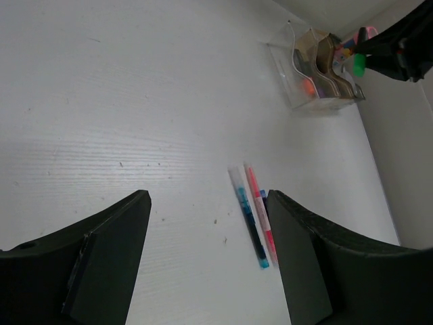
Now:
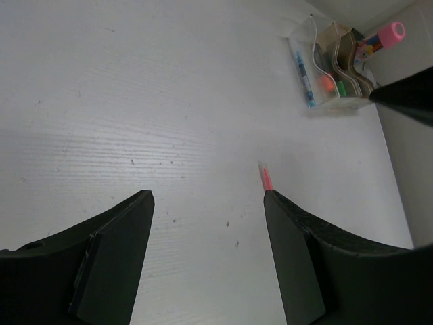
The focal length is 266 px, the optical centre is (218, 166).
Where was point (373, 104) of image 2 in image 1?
[354, 104]
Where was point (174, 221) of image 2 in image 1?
[163, 219]
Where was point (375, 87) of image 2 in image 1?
[353, 87]
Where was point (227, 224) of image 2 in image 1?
[215, 221]
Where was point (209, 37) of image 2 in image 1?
[192, 45]
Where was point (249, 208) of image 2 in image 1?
[236, 206]
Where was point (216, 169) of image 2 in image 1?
[202, 169]
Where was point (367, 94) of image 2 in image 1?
[346, 95]
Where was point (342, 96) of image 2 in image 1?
[321, 97]
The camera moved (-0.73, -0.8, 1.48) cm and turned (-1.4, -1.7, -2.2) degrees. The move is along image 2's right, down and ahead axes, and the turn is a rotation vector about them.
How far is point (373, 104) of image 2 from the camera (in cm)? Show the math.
Same point in image 1: (354, 104)
Lens distortion: small
Without the rotation = (354, 104) rotated by (1.4, 1.7, 2.2) degrees = (367, 102)
Parallax in x = 367 - 373 = -6 px, too small to triangulate
Depth by eye ≈ 71.2 cm
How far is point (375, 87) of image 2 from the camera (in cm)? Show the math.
Same point in image 1: (353, 87)
Lens distortion: small
Without the rotation = (353, 87) rotated by (1.4, 1.7, 2.2) degrees = (367, 84)
Parallax in x = 367 - 375 = -8 px, too small to triangulate
Depth by eye ≈ 56.0 cm
